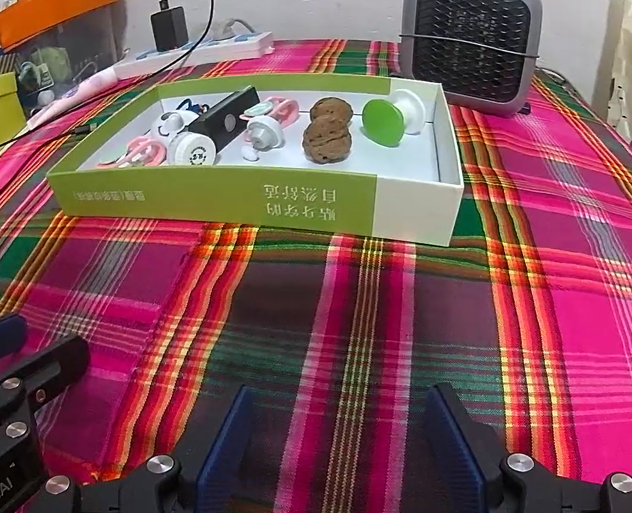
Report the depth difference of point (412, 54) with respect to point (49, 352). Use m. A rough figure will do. 0.16
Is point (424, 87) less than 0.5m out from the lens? Yes
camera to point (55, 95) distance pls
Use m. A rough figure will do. 0.48
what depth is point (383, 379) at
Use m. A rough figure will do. 0.12
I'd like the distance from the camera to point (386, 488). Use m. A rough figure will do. 0.10
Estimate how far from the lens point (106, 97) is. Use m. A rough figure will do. 0.41
